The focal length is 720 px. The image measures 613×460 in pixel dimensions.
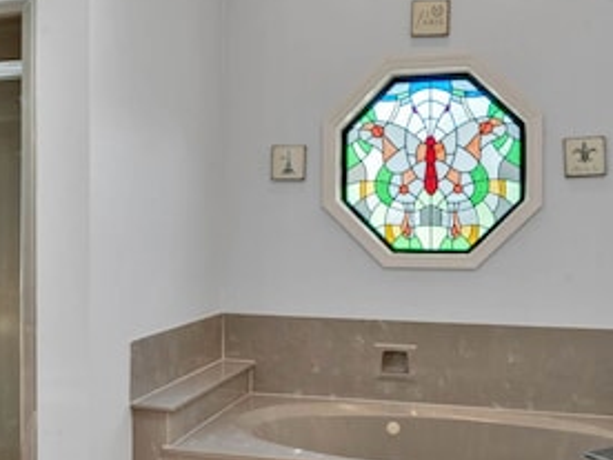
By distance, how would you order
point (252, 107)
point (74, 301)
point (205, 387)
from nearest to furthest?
1. point (74, 301)
2. point (205, 387)
3. point (252, 107)

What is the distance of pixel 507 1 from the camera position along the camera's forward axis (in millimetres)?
3168

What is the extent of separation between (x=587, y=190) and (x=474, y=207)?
1.48 ft

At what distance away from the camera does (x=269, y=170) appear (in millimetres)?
3379

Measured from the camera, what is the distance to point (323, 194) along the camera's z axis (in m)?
3.31

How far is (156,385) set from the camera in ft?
9.05

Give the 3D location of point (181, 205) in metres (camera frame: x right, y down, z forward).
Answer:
(-0.53, -0.10, 2.99)

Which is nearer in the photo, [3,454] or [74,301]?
[74,301]

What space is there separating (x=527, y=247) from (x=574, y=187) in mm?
309

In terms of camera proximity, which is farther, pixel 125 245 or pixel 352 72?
pixel 352 72

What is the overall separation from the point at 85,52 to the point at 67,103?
18 centimetres

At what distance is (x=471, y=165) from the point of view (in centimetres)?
320

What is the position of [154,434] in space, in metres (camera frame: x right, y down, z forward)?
(-0.55, 0.73, 2.56)

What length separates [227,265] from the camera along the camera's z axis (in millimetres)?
3431

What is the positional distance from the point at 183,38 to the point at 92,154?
35.6 inches

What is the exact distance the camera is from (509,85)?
10.4 feet

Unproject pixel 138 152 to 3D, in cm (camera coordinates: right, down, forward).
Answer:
(-62, -29, 263)

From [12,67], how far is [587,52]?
228 centimetres

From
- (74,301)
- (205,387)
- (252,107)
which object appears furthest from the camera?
(252,107)

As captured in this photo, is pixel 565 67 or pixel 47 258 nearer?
pixel 47 258

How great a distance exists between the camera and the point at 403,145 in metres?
3.25

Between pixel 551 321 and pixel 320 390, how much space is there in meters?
1.03

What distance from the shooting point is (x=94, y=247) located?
7.59 ft
